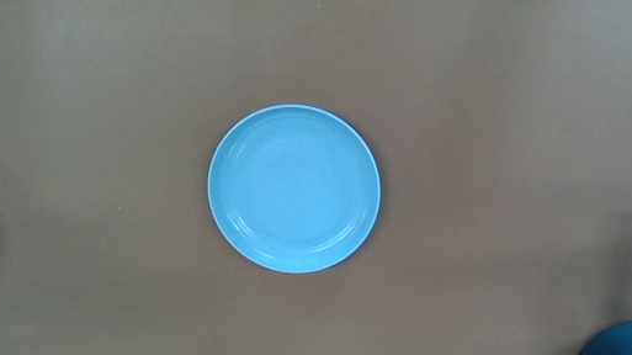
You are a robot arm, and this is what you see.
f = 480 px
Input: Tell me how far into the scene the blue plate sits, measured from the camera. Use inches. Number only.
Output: 22.2
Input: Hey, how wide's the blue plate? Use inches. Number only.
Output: 7.8
